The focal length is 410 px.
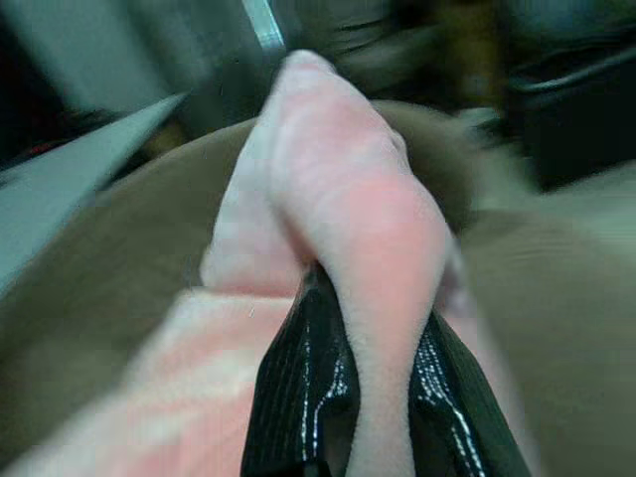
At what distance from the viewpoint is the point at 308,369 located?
0.061 metres

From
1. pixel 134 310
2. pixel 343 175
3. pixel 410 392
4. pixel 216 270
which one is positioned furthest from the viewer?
pixel 134 310

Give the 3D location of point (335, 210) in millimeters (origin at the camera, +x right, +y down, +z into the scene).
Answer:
(3, -6, 83)

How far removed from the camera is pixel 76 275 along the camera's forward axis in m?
0.501

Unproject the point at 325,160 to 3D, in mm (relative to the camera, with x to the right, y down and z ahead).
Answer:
(2, -19, 102)

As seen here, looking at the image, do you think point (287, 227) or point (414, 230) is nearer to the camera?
point (414, 230)

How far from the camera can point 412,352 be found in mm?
65

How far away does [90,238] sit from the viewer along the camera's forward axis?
1.782 ft

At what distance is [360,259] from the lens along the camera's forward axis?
0.072 meters

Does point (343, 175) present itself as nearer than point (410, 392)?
No

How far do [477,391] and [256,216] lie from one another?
0.086 meters

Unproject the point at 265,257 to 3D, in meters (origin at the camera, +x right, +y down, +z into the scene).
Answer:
(-0.016, 0.006, 0.124)

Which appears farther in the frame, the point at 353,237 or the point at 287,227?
the point at 287,227

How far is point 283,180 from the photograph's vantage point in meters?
0.114

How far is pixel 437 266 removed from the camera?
0.246ft

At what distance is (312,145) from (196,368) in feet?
0.231

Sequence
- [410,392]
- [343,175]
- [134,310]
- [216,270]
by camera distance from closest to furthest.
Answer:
[410,392], [343,175], [216,270], [134,310]

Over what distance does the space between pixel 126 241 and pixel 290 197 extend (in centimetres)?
51.3

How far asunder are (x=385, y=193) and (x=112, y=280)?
0.513 meters

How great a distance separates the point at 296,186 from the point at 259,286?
0.126 ft

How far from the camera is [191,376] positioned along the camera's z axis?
113 millimetres

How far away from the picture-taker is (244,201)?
13.6cm
